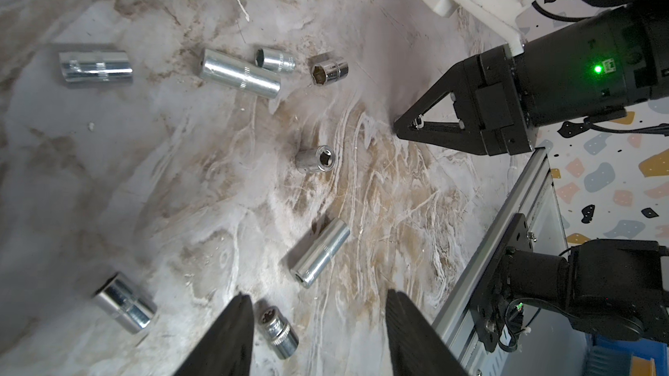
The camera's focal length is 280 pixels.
Is a 6.5 cm forward movement of the gripper going to overshoot the cylindrical chrome socket @ [226, 70] with the fingertips?
[A] Yes
[B] No
[B] No
Is the short socket @ [283, 339] located right or left of the gripper in the camera view?
[A] left
[B] right
[A] left
From the camera's perspective, does the cylindrical chrome socket @ [226, 70] sit right or left of the hand?
[A] left
[B] right
[A] left
In the image, does the short socket @ [283, 339] appear up or down from the cylindrical chrome socket @ [226, 70]?
[A] down
[B] up
[A] down
